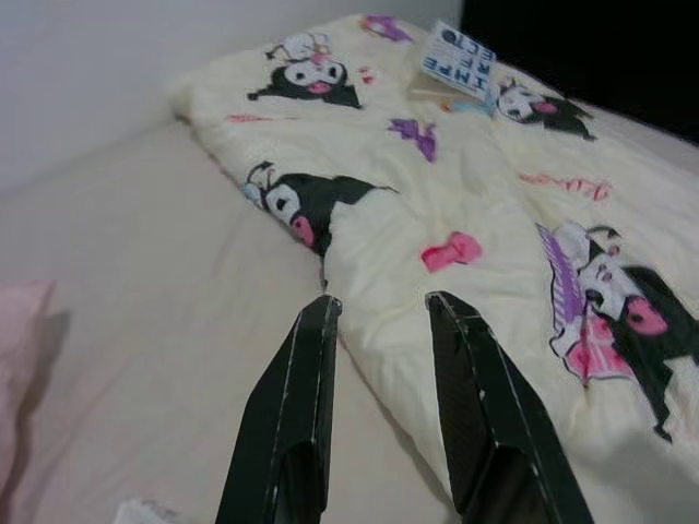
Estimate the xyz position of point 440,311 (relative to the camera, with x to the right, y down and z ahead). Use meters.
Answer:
(0.020, 0.011, 0.105)

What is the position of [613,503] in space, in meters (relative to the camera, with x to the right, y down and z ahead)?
(0.188, 0.175, 0.329)

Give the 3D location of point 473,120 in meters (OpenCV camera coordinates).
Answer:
(0.213, -0.254, 0.811)

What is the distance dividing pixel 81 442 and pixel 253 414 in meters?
0.448

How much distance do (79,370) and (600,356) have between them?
0.531 metres

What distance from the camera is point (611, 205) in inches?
25.01

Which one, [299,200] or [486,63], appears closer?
[299,200]

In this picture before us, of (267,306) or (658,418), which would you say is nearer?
(658,418)

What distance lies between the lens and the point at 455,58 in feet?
3.076

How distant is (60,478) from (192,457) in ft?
0.372

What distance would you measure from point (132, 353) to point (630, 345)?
0.523 meters

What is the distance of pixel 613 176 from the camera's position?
689 millimetres

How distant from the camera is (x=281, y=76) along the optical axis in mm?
898

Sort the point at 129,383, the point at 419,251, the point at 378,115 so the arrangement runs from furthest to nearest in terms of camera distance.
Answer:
the point at 378,115
the point at 419,251
the point at 129,383

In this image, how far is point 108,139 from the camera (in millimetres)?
825

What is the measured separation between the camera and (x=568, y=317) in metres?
0.466

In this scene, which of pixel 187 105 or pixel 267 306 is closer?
pixel 267 306

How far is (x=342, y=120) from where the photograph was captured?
79.3 centimetres

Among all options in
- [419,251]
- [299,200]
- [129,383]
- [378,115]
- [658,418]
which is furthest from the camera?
[378,115]

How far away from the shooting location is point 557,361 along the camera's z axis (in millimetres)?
427

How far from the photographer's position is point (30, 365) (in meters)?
0.387

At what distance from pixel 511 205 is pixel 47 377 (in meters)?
0.563

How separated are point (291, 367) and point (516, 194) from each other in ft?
1.884
